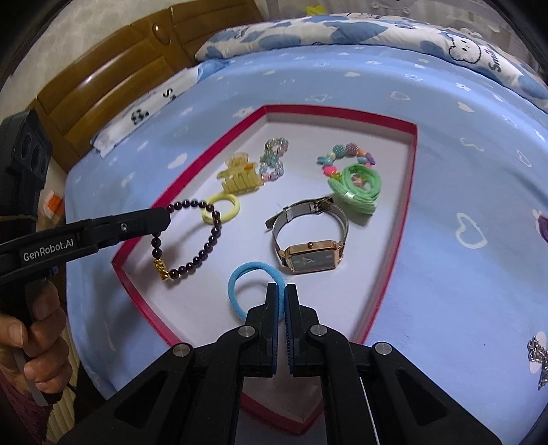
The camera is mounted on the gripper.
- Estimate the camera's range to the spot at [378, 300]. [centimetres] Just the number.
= 9.9
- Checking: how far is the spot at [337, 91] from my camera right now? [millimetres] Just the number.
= 298
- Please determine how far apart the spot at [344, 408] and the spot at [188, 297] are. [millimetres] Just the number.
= 143
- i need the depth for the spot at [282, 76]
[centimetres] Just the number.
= 41.0
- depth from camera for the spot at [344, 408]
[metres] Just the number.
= 0.040
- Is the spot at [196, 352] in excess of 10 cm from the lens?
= no
